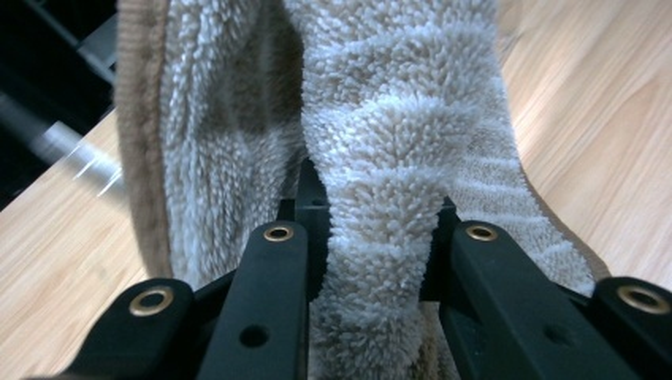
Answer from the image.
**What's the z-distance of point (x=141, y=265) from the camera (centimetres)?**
Around 26.2 centimetres

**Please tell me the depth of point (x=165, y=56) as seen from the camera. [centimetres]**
Around 7.9 centimetres

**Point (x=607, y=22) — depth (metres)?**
Around 0.226 metres

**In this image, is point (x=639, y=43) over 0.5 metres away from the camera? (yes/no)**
No

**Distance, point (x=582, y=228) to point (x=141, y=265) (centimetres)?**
Around 28.8 centimetres

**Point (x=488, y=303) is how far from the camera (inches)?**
Around 2.3 inches

